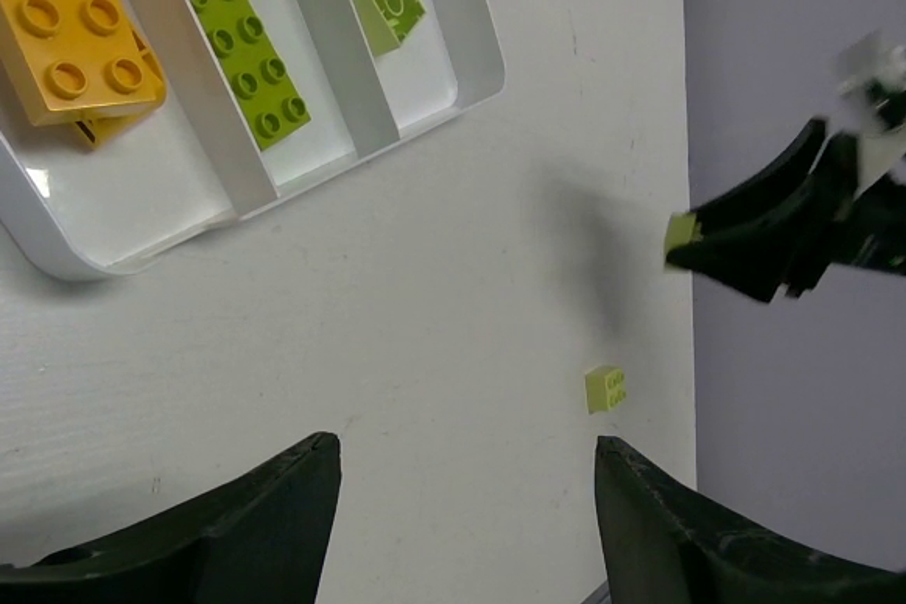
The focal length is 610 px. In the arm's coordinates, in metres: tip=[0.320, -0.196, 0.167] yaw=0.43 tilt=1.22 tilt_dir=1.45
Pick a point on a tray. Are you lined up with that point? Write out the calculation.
Tray: at (467, 86)
Where the gripper would land if it went straight down: (154, 430)
Offset right in the image ≈ 0.169 m
Offset up in the image ≈ 0.202 m
Image right, in the arm's axes = (cos(yaw), sin(yaw)) = (cos(0.43), sin(0.43)) = (0.909, 0.417)
Image up, in the arm's axes = (-sin(yaw), cos(yaw)) = (-0.417, 0.909)
Move = offset right × image right + offset up × image up = 0.169 × (0.909, 0.417) + 0.202 × (-0.417, 0.909) = (0.069, 0.254) m
Target = tip + move = (0.320, -0.196) + (0.069, 0.254) = (0.389, 0.058) m
Length of the move = √(0.069² + 0.254²) = 0.263 m
Lined up (within 0.02 m)? 0.263 ≥ 0.02, so no
